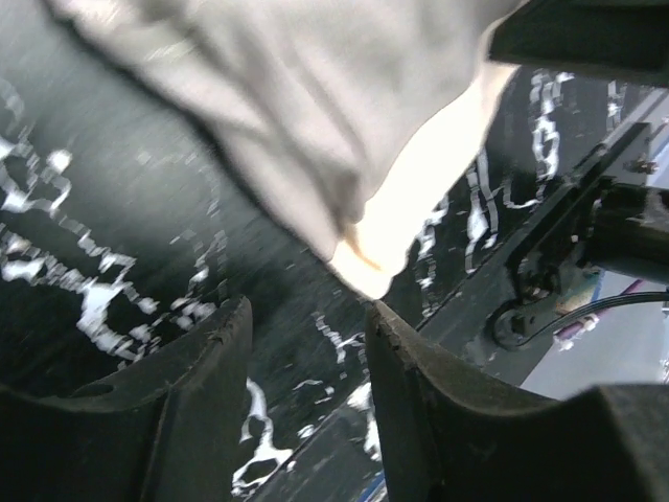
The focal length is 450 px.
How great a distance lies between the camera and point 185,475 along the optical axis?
72 millimetres

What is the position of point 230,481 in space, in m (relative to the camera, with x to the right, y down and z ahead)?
(-0.027, 0.059, 0.114)

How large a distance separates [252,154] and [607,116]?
0.972 ft

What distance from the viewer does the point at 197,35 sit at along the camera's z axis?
0.335ft

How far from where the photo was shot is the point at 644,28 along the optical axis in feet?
0.50

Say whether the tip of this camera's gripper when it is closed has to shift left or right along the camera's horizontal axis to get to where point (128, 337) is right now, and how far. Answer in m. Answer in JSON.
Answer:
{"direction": "left", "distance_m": 0.052}

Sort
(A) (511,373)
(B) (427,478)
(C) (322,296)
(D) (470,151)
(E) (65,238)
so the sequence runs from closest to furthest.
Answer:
(B) (427,478)
(E) (65,238)
(C) (322,296)
(D) (470,151)
(A) (511,373)

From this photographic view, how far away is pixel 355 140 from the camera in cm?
14.1

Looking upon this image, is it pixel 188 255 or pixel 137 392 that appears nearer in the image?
pixel 137 392

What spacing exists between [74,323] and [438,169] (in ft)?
0.48

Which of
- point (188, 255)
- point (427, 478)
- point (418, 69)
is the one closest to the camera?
point (427, 478)

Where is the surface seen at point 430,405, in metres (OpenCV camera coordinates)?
(0.015, 0.024, 0.070)

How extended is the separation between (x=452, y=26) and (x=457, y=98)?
2.8cm

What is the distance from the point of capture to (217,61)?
0.353ft

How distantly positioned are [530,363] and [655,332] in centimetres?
38.8

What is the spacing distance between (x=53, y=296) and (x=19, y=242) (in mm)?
17

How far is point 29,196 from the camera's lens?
0.11 metres

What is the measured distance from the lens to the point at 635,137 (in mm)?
356

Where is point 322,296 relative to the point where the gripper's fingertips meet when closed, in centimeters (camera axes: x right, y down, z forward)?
(0.4, -0.1, 3.1)

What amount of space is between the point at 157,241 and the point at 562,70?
0.16m

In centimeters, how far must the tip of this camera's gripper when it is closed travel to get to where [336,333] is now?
4.5

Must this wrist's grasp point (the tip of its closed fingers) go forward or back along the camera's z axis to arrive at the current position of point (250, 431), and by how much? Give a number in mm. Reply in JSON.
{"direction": "forward", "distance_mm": 23}

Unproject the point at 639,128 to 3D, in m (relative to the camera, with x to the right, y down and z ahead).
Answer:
(0.238, -0.096, 0.362)

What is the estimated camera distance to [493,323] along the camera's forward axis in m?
0.29

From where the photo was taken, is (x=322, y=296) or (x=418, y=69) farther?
(x=322, y=296)

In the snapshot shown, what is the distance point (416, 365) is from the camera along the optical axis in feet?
0.29

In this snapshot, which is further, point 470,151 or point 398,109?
point 470,151
